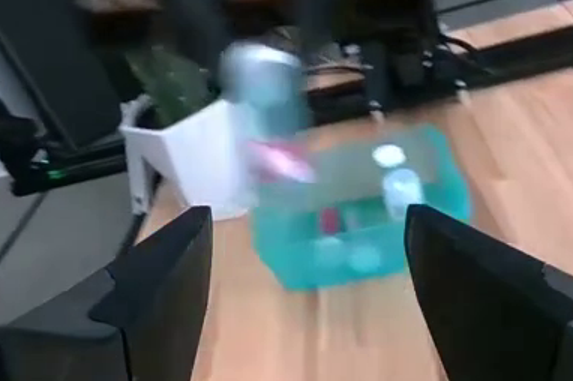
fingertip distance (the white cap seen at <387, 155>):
14.3 in
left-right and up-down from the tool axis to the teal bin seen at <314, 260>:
1.1 in right, then 7.3 in down
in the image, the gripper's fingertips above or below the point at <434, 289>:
above
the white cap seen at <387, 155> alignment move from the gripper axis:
4.0 in right, then 4.7 in down
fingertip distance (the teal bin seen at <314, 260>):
12.5 in
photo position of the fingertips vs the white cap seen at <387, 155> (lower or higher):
lower
